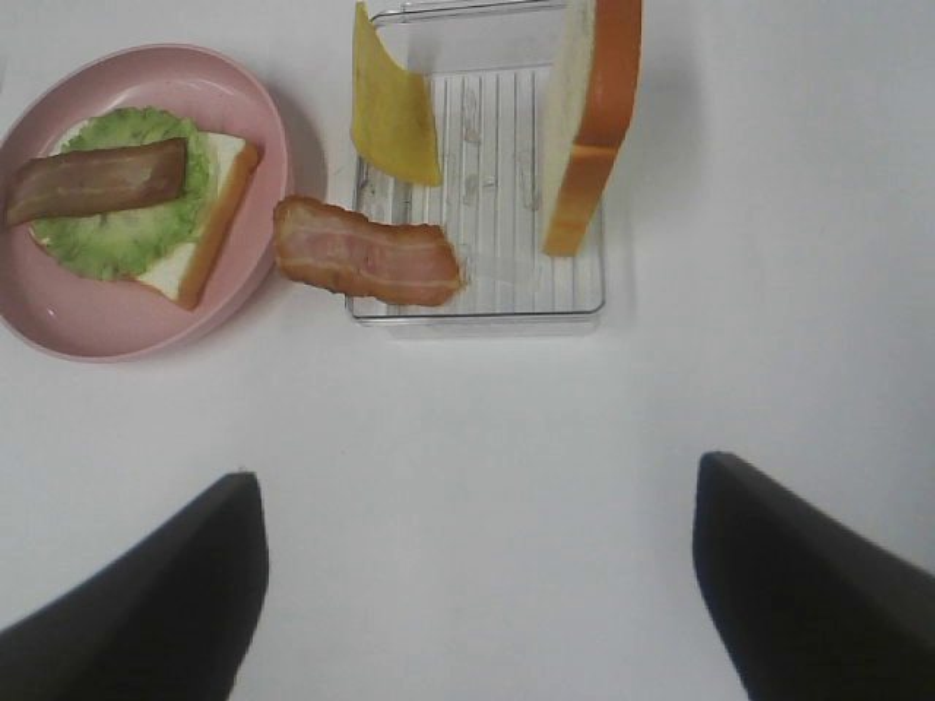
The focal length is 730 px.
What's the spacing between the jaw tips and the plate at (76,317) (cm)? Return JSON. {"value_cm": 39.8}
What's the spacing between the jaw tips and the crust at (231,190) (cm)? Return JSON. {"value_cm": 36.7}
